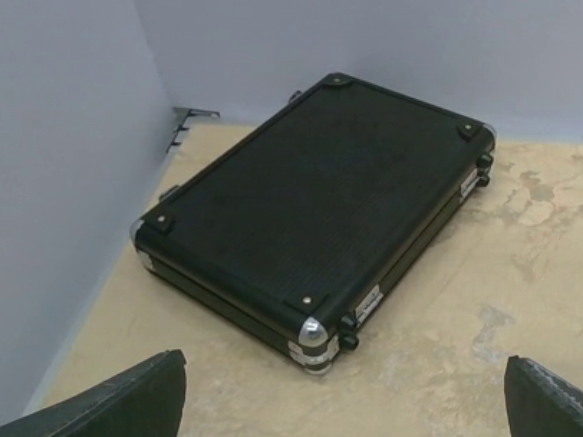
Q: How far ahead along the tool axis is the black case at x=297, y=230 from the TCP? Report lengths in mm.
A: about 251mm
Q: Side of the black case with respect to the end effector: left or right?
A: left
